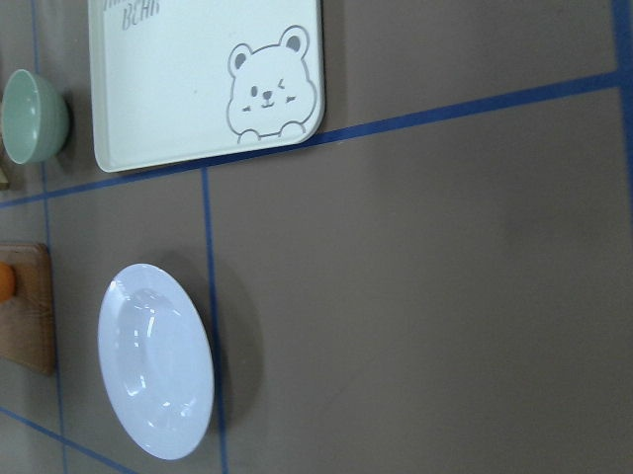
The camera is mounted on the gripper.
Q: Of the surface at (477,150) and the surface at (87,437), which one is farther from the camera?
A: Seen from the camera, of the surface at (87,437) and the surface at (477,150) the further one is the surface at (87,437).
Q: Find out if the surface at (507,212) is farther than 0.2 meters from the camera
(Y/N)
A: Y
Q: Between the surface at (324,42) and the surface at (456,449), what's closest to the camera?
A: Comparing the surface at (324,42) with the surface at (456,449), the nearer to the camera is the surface at (456,449).
